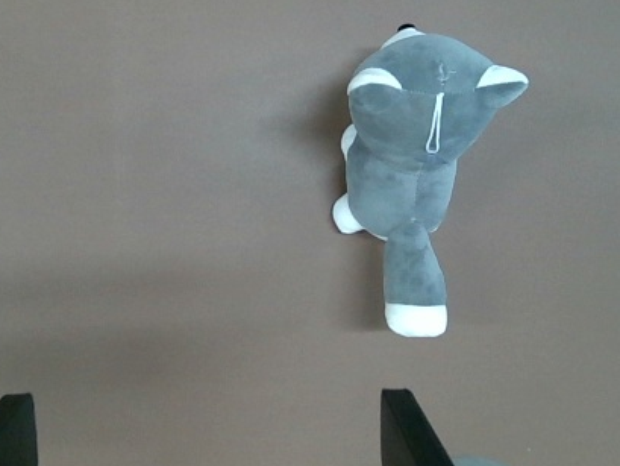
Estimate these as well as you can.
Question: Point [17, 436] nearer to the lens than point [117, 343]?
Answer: yep

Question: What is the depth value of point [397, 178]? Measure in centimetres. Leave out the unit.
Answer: 52.0

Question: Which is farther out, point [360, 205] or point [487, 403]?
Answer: point [487, 403]

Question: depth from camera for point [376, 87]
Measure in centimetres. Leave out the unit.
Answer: 44.8

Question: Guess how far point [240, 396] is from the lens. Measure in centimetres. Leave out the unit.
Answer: 62.4

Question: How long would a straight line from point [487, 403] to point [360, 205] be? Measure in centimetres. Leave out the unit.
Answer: 26.7

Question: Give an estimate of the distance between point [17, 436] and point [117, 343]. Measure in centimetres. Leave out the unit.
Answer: 48.8

